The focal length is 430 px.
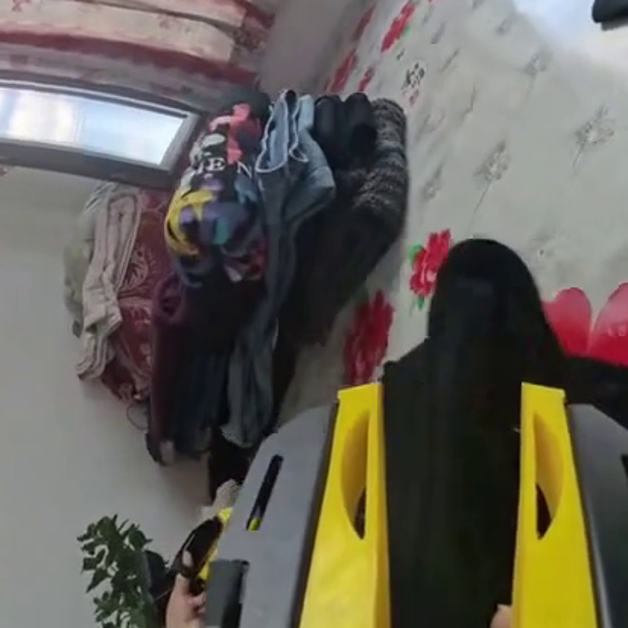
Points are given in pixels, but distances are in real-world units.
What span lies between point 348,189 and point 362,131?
0.121 metres

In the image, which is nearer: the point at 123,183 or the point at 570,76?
the point at 570,76

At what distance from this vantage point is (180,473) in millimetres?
1766

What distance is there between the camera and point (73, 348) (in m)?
1.912

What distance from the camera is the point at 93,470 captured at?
1662 mm

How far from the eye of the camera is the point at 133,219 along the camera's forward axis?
5.736 feet

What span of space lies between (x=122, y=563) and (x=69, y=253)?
135.3 cm

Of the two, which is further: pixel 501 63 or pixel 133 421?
pixel 133 421

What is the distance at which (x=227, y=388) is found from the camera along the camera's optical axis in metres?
1.030

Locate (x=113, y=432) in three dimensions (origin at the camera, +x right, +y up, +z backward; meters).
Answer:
(-0.902, -0.475, -1.775)

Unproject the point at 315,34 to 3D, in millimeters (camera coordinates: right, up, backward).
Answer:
(-55, 1223, -1717)

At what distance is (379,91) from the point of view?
38.03 inches

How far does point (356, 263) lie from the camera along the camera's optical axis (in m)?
0.690

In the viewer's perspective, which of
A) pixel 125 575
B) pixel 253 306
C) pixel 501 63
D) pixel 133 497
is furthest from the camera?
pixel 133 497

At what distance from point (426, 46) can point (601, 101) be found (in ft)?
1.923

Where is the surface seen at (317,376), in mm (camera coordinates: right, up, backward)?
(5, -120, -838)

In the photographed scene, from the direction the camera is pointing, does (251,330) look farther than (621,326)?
Yes

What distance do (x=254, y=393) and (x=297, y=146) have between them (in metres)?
0.593

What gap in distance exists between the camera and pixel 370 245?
2.145ft

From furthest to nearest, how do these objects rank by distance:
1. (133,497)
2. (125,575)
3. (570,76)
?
(133,497) → (125,575) → (570,76)

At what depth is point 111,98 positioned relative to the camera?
191.1 centimetres

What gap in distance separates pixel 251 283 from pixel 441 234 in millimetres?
328

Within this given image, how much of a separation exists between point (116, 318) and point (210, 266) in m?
1.038
